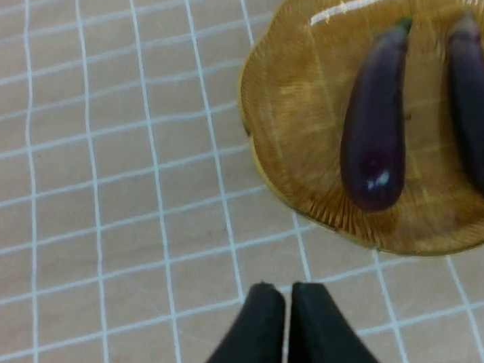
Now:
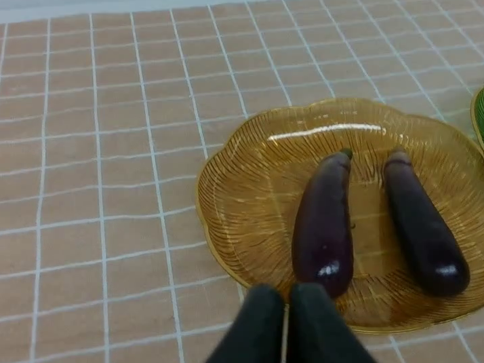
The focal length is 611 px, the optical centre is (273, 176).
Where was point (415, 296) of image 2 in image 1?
[471, 199]
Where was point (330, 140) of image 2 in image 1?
[387, 7]
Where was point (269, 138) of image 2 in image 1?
[318, 13]
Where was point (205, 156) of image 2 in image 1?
[249, 36]
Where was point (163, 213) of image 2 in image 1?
[209, 110]
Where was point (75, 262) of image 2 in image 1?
[129, 170]
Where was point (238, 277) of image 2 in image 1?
[282, 194]
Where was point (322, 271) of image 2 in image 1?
[371, 184]
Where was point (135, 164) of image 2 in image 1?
[175, 50]
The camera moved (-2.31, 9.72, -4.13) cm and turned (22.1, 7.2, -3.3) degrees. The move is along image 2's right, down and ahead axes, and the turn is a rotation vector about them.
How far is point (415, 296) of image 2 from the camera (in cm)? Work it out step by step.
Match in image 1: (471, 199)
Lens distortion: small
Without the rotation = (471, 199) rotated by (-22.1, -7.2, 3.3) degrees = (394, 457)
Parallax in y = 457 - 296 = 161 px
Pixels from centre = 457 - 176 = 281 px
Depth = (focal length * move down - pixels from centre * move ahead) / parallax = (611 * 9.72 - 281 * (-4.13)) / 161 = (5938.92 - (-1160.53)) / 161 = 7099.45 / 161 = 44.1 cm
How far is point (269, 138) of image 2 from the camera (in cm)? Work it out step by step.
Match in image 1: (318, 13)
Lens distortion: small
Without the rotation = (318, 13) rotated by (-22.1, -7.2, 3.3) degrees = (242, 254)
Parallax in y = 254 - 138 = 116 px
Pixels from centre = 254 - 176 = 78 px
Depth = (focal length * move down - pixels from centre * move ahead) / parallax = (611 * 9.72 - 78 * (-4.13)) / 116 = (5938.92 - (-322.14)) / 116 = 6261.06 / 116 = 54.0 cm
